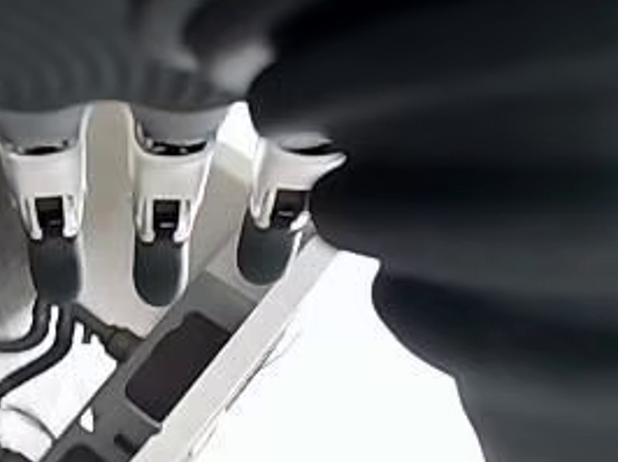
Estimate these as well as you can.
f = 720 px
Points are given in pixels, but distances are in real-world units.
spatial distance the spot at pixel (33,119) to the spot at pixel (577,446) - 4 inches
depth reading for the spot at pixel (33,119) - 5 inches
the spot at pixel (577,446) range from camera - 3 inches
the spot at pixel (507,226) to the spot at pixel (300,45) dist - 1 inch
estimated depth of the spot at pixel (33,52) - 3 inches
